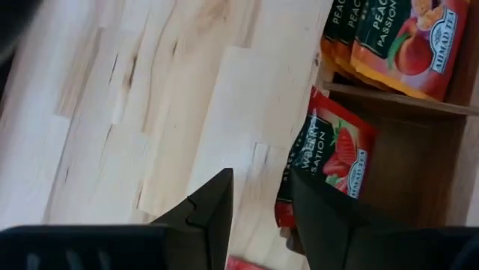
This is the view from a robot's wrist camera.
In end-effector terms, how much left/right and up/down until the tool tip points at the red strawberry sachet seen at 331,149?
Answer:
0.036 m right; 0.008 m up.
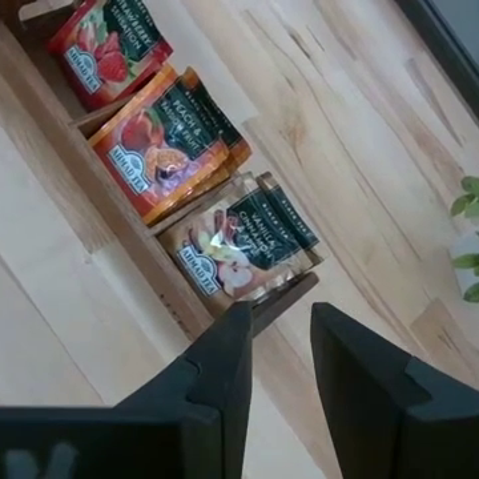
In end-effector terms, how much left/right and up/down until the tool tip points at the red strawberry tea sachet seen at 111,48?
Answer:
0.094 m left; 0.075 m up.
